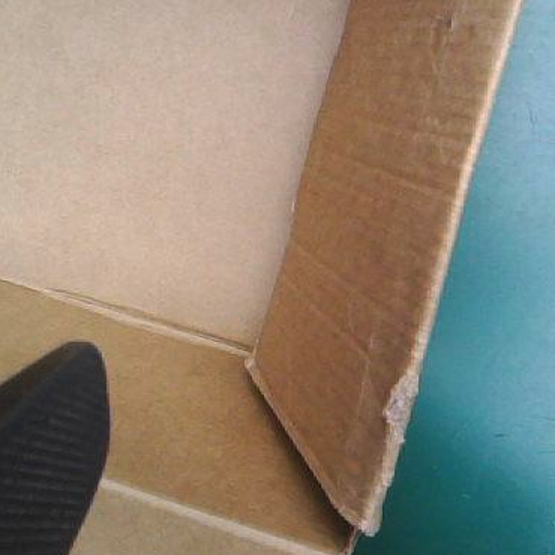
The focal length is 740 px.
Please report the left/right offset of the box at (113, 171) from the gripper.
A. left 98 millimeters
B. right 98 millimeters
A
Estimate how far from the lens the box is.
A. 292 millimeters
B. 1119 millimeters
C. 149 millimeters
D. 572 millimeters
A
